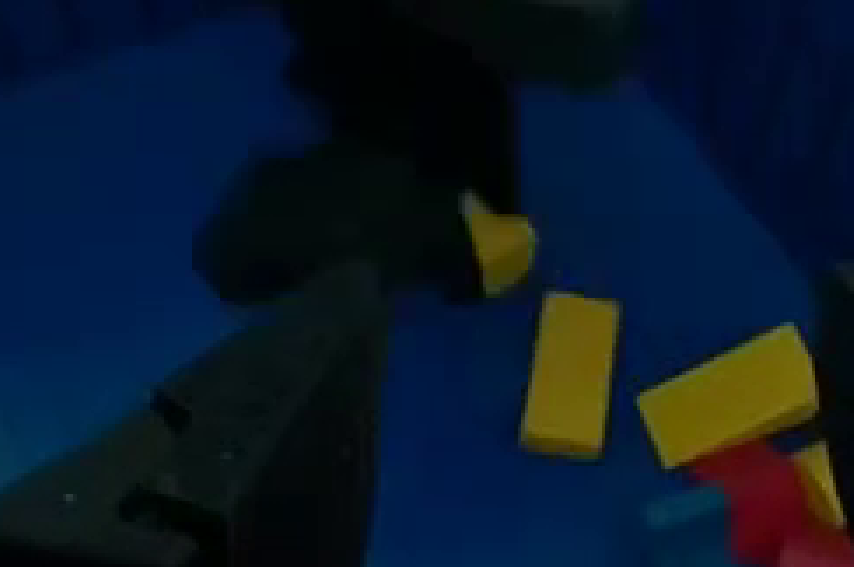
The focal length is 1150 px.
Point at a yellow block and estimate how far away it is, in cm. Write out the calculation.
Location: (740, 397)
Endpoints: (714, 358), (748, 439)
Size in pixels = √((748 − 714)² + (439 − 358)²) = 88 px
Physical size ≈ 3.1 cm
Distance = focal length × physical size ÷ size in pixels = 1150 × 3.1 ÷ 88 = 40.5 cm
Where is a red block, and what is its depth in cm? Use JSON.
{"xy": [817, 565], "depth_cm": 37.2}
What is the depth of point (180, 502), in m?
0.062
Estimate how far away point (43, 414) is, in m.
0.419
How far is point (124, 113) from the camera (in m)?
0.508
